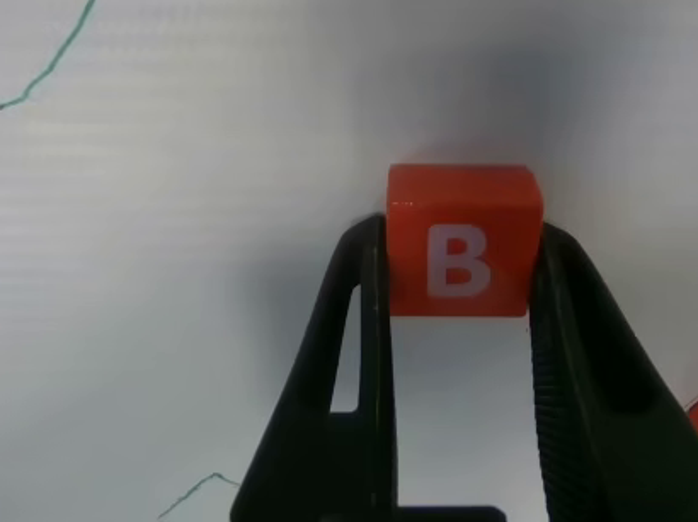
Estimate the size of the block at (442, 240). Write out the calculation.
Physical span ≈ 3.0 cm
Opposite edges: (387, 240), (538, 240)
Span in pixels = 538 - 387 = 151 px
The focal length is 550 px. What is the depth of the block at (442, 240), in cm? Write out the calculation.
Depth = focal length · physical span / span in pixels = 550 · 3.0 / 151 = 10.9 cm
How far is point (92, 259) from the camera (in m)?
0.129
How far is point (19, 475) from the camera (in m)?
0.175
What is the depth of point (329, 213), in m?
0.123
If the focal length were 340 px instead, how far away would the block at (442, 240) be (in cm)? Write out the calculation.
Depth = focal length · physical span / span in pixels = 340 · 3.0 / 151 = 6.8 cm
